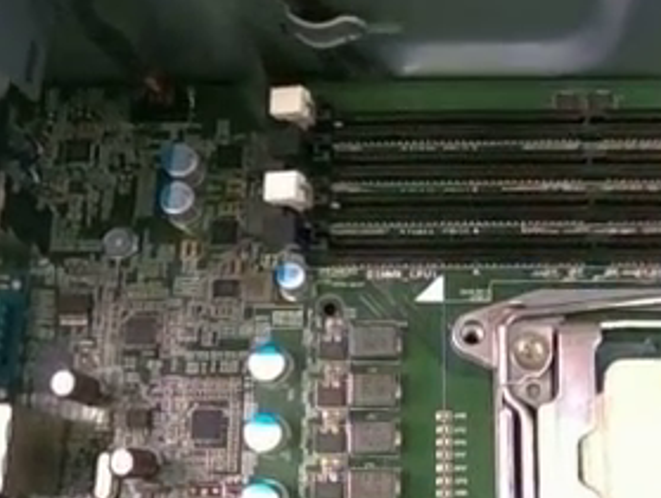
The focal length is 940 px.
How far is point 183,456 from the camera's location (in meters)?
0.210

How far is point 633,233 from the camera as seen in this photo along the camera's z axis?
0.685 ft

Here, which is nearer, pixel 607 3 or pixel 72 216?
pixel 607 3

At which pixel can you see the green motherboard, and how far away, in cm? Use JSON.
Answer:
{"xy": [382, 266], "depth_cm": 21.6}

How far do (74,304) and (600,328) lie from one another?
0.389ft

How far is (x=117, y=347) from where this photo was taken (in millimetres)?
218

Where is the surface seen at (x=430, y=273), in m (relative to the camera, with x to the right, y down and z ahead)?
(0.023, 0.006, 0.214)

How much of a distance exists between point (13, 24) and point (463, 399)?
0.119 metres

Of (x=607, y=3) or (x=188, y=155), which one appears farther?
(x=188, y=155)

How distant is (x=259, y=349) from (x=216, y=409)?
0.70 inches

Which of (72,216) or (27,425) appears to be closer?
(27,425)

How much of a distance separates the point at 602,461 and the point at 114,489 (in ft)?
0.342

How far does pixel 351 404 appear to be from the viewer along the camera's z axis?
20.5 cm

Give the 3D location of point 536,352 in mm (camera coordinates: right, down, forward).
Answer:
(45, 22, 202)

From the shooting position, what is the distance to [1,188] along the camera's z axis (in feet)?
0.671

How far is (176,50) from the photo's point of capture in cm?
21.6

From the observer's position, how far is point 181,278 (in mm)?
221

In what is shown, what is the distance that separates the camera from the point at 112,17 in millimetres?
200
